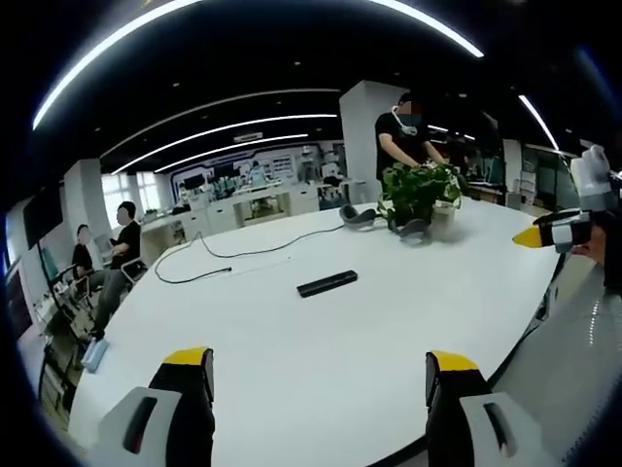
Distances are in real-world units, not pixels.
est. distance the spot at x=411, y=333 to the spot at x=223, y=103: 391.8 centimetres
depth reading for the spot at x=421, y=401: 19.0 centimetres
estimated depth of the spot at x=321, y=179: 316.5 centimetres
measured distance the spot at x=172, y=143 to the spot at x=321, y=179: 326.7 centimetres
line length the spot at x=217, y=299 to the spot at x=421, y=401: 49.4 centimetres
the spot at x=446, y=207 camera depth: 60.3 centimetres
